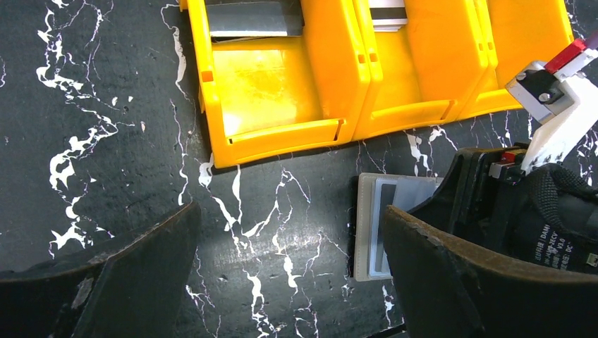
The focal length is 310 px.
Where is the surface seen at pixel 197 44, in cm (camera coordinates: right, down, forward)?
(-6.0, -8.0, 19.0)

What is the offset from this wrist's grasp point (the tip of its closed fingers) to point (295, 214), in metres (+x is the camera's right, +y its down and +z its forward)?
(0.004, 0.022, 0.135)

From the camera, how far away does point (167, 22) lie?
0.258 m

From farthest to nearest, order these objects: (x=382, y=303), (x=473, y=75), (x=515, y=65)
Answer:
1. (x=515, y=65)
2. (x=382, y=303)
3. (x=473, y=75)

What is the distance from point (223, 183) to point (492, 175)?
0.665 feet

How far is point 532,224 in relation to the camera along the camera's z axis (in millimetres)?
188

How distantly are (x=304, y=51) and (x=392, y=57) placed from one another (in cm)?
10.0

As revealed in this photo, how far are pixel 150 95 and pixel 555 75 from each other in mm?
287

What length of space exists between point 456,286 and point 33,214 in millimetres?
275

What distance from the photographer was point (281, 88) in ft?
0.928

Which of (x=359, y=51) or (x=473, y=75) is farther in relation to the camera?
(x=473, y=75)

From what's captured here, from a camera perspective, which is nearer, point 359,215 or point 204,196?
point 204,196

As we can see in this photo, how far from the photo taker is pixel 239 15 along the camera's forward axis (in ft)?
0.869

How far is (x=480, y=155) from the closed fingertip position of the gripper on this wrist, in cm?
13.1

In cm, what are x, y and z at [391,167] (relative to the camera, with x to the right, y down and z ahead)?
(10.2, -0.4, 31.9)

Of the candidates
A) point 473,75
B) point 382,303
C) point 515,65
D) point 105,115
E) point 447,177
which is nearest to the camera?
point 447,177

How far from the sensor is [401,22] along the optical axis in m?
0.323

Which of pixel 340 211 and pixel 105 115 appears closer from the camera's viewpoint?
pixel 105 115

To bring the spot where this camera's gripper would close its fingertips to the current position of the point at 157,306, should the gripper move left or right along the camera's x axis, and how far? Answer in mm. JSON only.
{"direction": "left", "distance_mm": 44}

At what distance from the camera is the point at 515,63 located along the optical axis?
1.138 ft

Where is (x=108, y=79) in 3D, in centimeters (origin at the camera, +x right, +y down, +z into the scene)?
(-14.9, -7.5, 24.2)

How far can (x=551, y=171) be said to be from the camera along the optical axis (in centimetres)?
19.0

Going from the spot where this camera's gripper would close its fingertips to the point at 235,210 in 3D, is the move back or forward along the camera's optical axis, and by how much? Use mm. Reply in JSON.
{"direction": "forward", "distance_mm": 118}

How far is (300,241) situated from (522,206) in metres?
0.172

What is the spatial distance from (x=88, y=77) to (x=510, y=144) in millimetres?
455

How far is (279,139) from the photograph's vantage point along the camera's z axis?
0.241m

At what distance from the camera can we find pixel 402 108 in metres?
0.272
